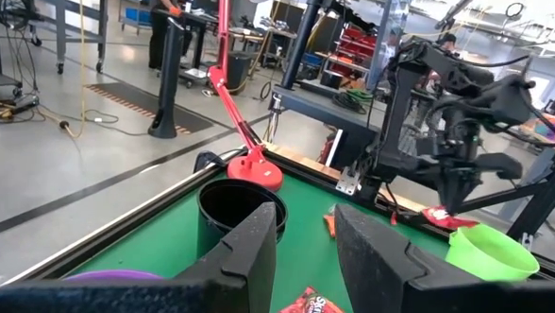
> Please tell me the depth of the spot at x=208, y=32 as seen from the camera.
5.1 m
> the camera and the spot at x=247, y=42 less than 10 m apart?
Yep
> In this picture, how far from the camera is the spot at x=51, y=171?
2.0 m
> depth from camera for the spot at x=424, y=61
0.7 m
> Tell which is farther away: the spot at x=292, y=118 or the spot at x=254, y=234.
The spot at x=292, y=118
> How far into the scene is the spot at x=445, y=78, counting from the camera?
0.6 m
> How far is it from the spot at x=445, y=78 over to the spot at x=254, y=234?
0.6 m
